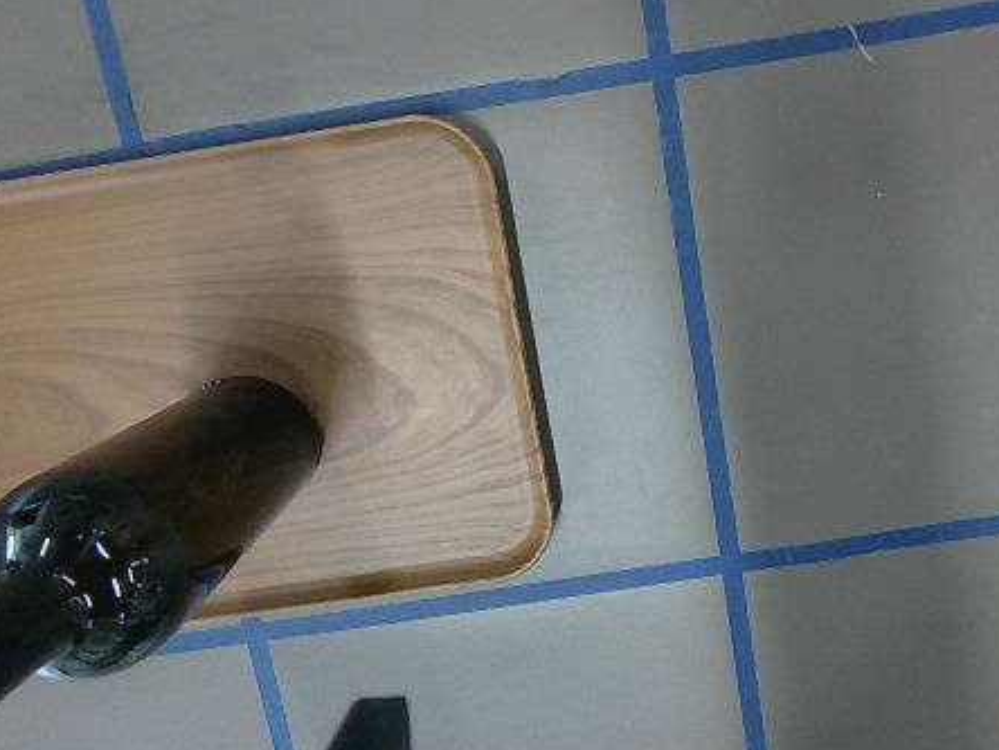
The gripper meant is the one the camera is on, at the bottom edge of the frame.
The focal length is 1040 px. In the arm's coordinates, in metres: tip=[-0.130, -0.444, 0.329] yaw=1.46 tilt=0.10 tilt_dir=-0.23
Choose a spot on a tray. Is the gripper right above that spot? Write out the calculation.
Tray: at (331, 264)
Where the gripper would land: (676, 322)
Gap right in the picture ≈ -0.159 m
Gap up in the picture ≈ 0.029 m
Picture right, in the arm's axes = (cos(yaw), sin(yaw)) = (cos(1.46), sin(1.46)) = (0.111, 0.994)
Picture up, in the arm's axes = (-sin(yaw), cos(yaw)) = (-0.994, 0.111)
Move = gap right × picture right + gap up × picture up = -0.159 × (0.111, 0.994) + 0.029 × (-0.994, 0.111) = (-0.046, -0.155) m
Goal = tip + move = (-0.130, -0.444) + (-0.046, -0.155) = (-0.176, -0.599) m
Distance to move = √((-0.046)² + (-0.155)²) = 0.162 m
Lined up (within 0.02 m)? 0.162 ≥ 0.02, so no
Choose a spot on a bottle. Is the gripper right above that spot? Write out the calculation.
Bottle: at (91, 561)
Where the gripper would land: (676, 322)
Gap right in the picture ≈ -0.184 m
Gap up in the picture ≈ -0.040 m
Picture right, in the arm's axes = (cos(yaw), sin(yaw)) = (cos(1.46), sin(1.46)) = (0.111, 0.994)
Picture up, in the arm's axes = (-sin(yaw), cos(yaw)) = (-0.994, 0.111)
Move = gap right × picture right + gap up × picture up = -0.184 × (0.111, 0.994) + (-0.040) × (-0.994, 0.111) = (0.019, -0.187) m
Goal = tip + move = (-0.130, -0.444) + (0.019, -0.187) = (-0.111, -0.631) m
Distance to move = √(0.019² + (-0.187)²) = 0.188 m
Lined up (within 0.02 m)? 0.188 ≥ 0.02, so no
